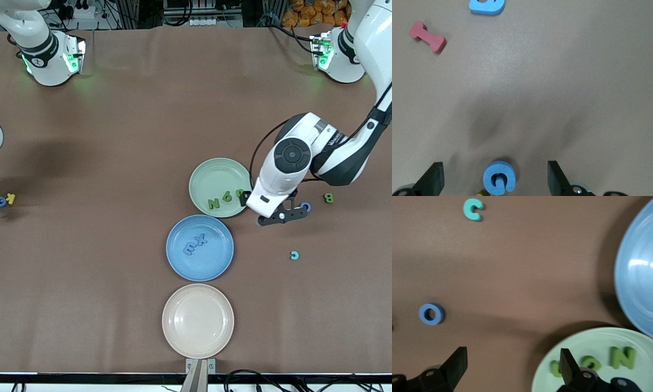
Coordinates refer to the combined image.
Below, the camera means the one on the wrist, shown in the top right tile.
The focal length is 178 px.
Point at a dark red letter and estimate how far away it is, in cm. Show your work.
Position in the image: (428, 36)
Endpoints: (412, 27), (443, 47)
Span in the image = sqrt((443 - 412)**2 + (47 - 27)**2) = 37 px
Physical span ~ 3.3 cm
Depth = focal length * physical span / span in the image = 178 * 3.3 / 37 = 15.9 cm
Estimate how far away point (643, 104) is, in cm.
16.9
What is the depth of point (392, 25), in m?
0.170
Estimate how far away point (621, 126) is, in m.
0.170
